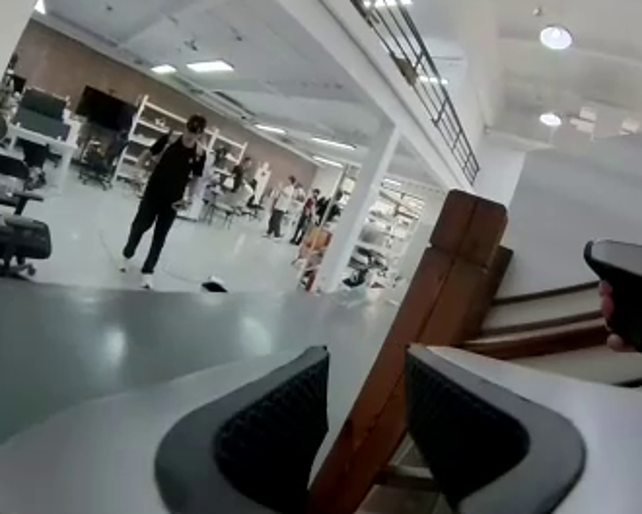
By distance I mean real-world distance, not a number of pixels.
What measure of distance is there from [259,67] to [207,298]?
10.978 feet

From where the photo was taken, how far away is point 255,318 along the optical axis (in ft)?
8.14

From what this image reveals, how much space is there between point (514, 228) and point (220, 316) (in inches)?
88.42

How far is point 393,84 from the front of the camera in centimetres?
288.1

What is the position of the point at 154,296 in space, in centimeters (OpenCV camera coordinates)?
(-122.8, 32.0, 209.1)

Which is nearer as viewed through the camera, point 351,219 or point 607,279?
point 607,279

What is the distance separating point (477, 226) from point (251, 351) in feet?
5.70

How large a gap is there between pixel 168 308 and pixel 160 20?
12.140ft

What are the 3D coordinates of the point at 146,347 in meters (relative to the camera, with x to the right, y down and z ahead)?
(-0.976, 0.527, 1.563)

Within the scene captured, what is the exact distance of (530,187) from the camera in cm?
171.3

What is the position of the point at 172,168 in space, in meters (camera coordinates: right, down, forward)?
(-1.439, -0.797, 2.598)

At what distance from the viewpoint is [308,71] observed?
3290mm

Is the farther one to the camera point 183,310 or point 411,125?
point 411,125

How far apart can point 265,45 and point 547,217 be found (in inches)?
137.17

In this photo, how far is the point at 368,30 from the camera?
2.21 metres

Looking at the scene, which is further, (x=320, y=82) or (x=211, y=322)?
(x=320, y=82)

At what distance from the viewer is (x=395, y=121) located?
131.73 inches

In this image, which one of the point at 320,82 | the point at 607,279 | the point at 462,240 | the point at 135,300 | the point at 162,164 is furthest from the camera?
the point at 320,82

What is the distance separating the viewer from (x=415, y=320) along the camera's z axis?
2.282ft

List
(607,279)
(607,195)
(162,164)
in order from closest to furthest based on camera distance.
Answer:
(607,279), (607,195), (162,164)

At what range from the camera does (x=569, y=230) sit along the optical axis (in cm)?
148.6

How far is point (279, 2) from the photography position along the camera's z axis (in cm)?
165.9

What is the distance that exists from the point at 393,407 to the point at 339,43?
2734 mm
